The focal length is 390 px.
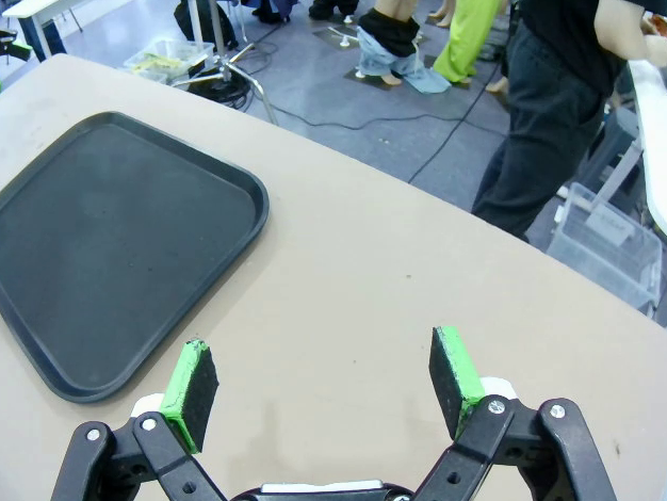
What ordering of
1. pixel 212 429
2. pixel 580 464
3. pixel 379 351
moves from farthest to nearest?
pixel 379 351
pixel 212 429
pixel 580 464

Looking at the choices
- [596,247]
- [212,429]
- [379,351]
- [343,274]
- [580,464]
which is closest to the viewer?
[580,464]

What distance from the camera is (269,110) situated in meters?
1.634

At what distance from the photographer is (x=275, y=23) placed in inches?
94.58

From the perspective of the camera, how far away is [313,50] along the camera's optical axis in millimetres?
2163

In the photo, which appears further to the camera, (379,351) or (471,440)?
(379,351)

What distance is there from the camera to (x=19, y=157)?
0.404m

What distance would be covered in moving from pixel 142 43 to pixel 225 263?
276.1 centimetres

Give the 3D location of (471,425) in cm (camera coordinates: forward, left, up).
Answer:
(8.2, -3.3, -4.2)

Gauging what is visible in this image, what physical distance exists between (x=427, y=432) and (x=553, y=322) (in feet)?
0.474

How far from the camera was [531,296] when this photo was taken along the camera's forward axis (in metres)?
0.299

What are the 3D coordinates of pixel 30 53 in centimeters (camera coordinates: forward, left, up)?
(208.6, 243.3, 158.8)

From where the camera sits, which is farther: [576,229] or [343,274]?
[576,229]

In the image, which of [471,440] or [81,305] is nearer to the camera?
[471,440]

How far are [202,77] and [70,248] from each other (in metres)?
1.852

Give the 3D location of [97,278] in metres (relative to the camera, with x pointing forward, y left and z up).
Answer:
(0.303, 0.213, -0.025)

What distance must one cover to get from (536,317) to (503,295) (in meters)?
0.034

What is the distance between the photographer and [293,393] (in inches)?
9.94

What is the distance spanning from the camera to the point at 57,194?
0.373 m

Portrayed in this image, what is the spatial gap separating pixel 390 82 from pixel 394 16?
39.6 cm

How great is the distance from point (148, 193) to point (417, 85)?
1830 millimetres

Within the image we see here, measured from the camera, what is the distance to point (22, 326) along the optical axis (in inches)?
10.48

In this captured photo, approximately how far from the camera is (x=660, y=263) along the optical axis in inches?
60.56
